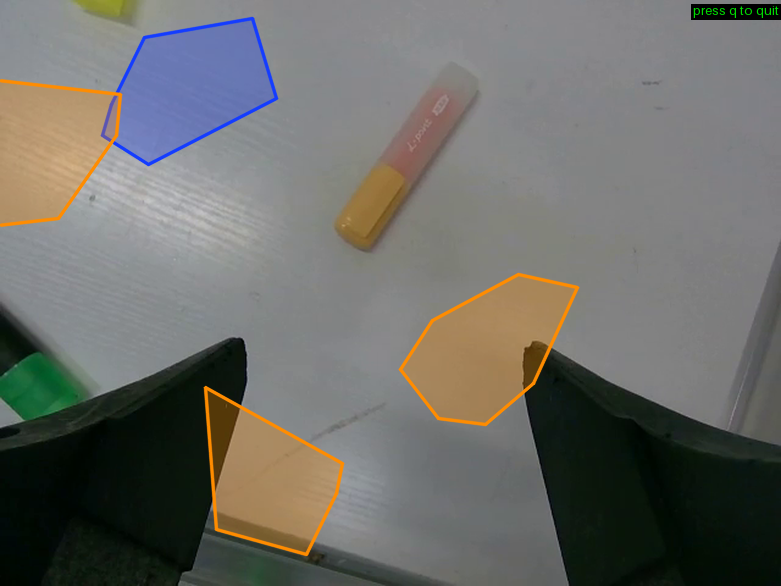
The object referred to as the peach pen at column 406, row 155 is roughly 0.124 m long.
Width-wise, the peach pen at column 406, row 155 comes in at 0.024 m.
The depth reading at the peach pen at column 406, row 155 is 0.265 m.
